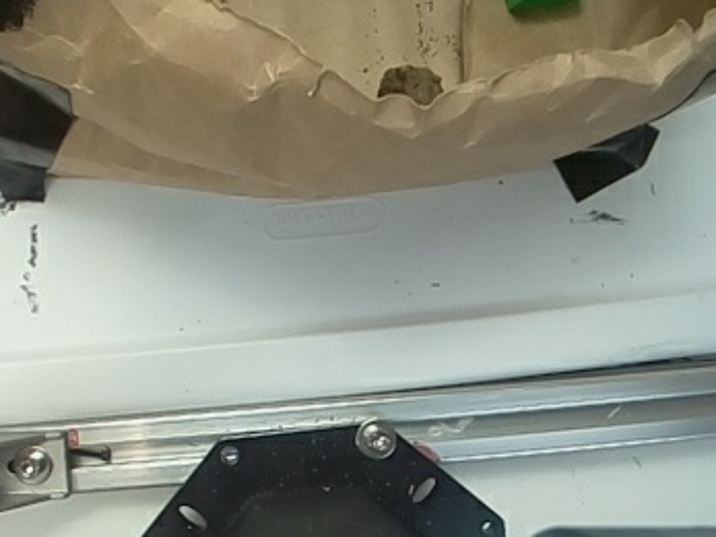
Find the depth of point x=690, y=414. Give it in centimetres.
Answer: 30.3 centimetres, roughly.
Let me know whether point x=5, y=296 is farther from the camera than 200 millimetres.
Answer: yes
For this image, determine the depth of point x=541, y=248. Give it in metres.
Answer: 0.299 metres, roughly.
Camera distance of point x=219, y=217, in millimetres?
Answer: Point x=219, y=217 sits about 277 millimetres away.
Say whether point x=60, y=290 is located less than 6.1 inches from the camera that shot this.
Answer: no
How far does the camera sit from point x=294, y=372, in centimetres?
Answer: Close to 27.3 centimetres.
